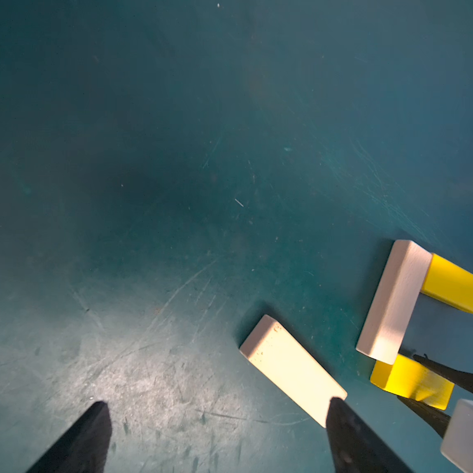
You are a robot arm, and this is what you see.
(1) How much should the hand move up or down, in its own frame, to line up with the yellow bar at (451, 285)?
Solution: Down: 2.1 inches
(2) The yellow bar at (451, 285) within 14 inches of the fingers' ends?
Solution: Yes
